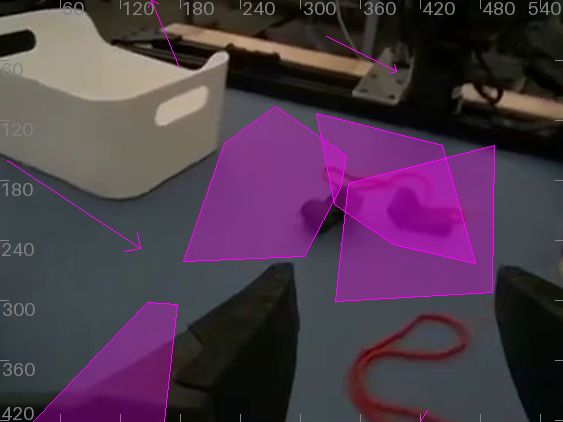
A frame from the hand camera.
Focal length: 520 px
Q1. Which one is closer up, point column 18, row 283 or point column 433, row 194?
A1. point column 18, row 283

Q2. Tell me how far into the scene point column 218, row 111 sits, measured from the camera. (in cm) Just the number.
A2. 44

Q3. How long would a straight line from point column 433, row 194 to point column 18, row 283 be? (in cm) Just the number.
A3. 30

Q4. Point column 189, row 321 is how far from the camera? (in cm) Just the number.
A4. 30

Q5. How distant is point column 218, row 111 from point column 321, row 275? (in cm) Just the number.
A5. 18

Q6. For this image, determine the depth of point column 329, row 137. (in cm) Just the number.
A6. 50

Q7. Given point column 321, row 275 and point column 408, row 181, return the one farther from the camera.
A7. point column 408, row 181

